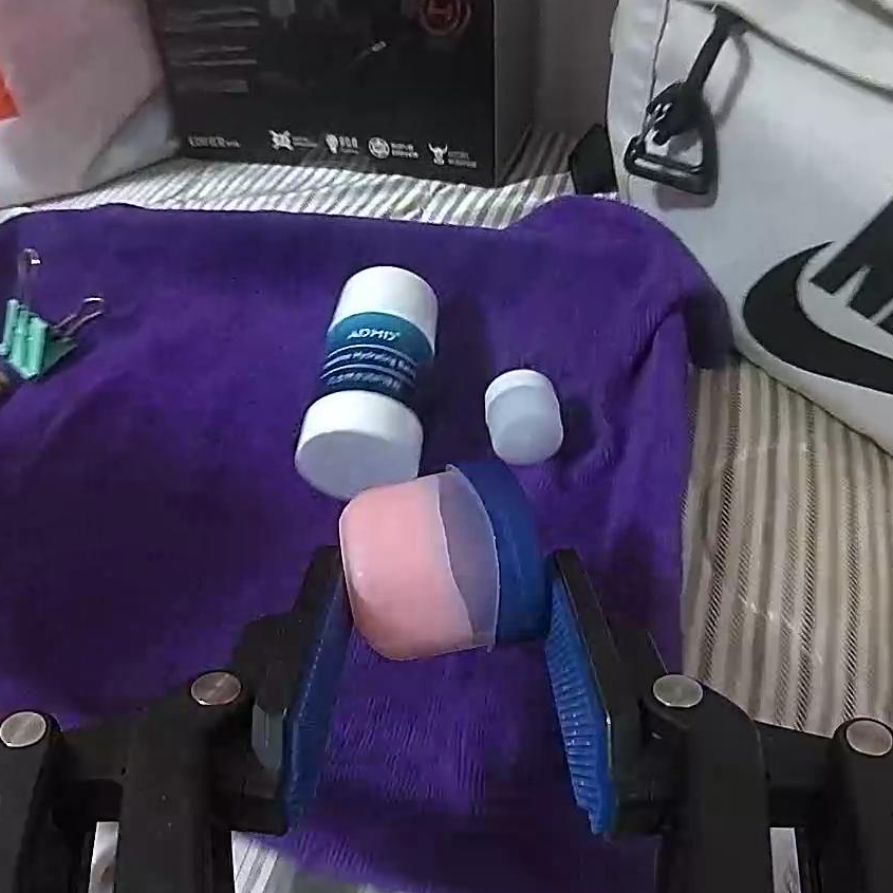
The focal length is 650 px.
check: width of the small white cap at pixel column 522, row 414 < 40 millimeters? Return a boolean.

True

Camera distance of the small white cap at pixel column 522, row 414? Reply in plain English.

The small white cap at pixel column 522, row 414 sits 194 millimeters from the camera.

What's the range from the camera to the blue lid at pixel column 518, row 551? Reply in plain English.

From the viewpoint of this photo, the blue lid at pixel column 518, row 551 is 111 millimeters away.

